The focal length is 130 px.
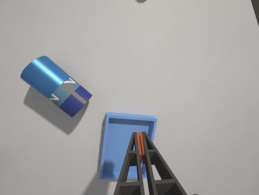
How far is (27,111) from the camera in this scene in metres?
0.16

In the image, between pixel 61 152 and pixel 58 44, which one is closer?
pixel 58 44

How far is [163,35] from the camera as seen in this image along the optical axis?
165 millimetres

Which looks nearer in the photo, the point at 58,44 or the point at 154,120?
the point at 58,44

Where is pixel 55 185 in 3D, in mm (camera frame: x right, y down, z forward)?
(-102, 120, 180)

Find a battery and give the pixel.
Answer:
(56,85)

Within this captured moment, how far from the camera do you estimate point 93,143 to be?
17.8 cm

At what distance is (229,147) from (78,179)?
0.24 meters

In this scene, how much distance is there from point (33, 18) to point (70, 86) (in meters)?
0.09

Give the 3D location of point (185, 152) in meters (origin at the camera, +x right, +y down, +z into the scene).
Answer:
(0.088, 0.087, 0.207)

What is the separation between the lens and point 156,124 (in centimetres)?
18.8

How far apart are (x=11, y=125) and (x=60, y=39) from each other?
0.383ft

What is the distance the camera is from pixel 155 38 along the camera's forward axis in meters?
0.16

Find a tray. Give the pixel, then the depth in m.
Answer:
(121, 142), 0.181 m

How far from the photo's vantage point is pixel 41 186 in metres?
0.18

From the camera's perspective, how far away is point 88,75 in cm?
16.0

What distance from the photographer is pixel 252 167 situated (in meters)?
0.24

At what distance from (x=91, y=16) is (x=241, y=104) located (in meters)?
0.25
